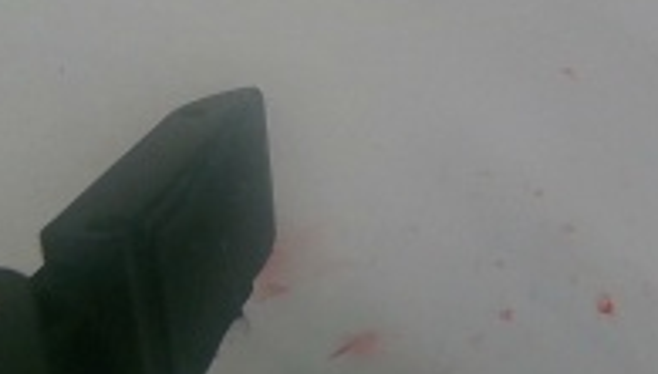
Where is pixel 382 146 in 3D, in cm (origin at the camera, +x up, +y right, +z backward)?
(1.0, 1.3, -17.6)

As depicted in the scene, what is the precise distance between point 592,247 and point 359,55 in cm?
7.6

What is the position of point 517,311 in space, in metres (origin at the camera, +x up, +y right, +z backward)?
(-0.027, 0.041, -0.159)

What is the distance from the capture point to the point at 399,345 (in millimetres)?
151

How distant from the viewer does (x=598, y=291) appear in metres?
0.17

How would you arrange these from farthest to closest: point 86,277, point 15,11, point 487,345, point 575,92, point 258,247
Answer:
point 575,92 > point 15,11 > point 487,345 > point 258,247 > point 86,277

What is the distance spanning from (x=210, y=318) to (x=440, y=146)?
0.10 m

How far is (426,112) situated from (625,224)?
58mm

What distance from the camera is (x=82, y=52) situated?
17.5 cm

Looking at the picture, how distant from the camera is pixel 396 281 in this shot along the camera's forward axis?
0.16 metres

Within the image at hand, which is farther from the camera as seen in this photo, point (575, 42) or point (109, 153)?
point (575, 42)

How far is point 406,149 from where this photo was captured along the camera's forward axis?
6.95 inches

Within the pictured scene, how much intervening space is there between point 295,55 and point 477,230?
6.3 cm

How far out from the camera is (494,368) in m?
0.15

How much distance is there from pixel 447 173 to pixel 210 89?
0.06 meters

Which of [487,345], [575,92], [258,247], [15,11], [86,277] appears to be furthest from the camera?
[575,92]

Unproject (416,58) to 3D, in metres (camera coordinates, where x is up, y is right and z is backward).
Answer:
(0.034, 0.024, -0.194)

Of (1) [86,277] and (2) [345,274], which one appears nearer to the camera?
(1) [86,277]

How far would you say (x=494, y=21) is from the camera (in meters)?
0.21

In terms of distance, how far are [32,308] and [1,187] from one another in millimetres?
96

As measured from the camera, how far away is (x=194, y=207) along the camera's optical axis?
0.258 feet

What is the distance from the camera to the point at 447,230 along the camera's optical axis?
16.7 cm

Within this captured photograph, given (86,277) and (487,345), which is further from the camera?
(487,345)
